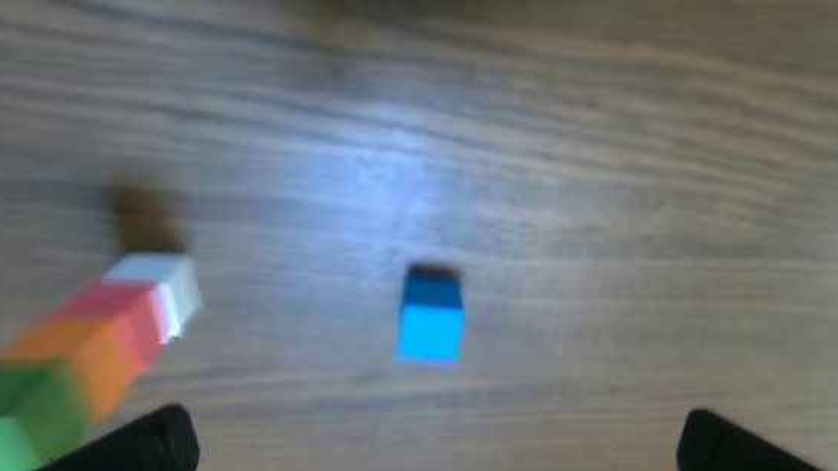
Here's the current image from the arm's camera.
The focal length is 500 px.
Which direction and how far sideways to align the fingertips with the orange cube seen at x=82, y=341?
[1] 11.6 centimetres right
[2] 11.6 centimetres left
[2] 11.6 centimetres left

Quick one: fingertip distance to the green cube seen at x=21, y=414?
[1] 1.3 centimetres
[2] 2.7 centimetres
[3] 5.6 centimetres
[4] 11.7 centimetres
[4] 11.7 centimetres

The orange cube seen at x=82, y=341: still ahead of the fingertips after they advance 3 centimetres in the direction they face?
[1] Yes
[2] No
[1] Yes

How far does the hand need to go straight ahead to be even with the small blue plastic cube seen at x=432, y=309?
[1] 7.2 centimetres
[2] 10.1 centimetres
[2] 10.1 centimetres

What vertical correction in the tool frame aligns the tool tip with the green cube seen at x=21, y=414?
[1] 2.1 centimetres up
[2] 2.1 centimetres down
[2] 2.1 centimetres down

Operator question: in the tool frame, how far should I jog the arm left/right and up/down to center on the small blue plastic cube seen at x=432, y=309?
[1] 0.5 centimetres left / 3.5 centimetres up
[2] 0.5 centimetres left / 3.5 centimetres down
[2] 0.5 centimetres left / 3.5 centimetres down

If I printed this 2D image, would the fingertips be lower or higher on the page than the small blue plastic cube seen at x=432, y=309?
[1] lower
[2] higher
[1] lower

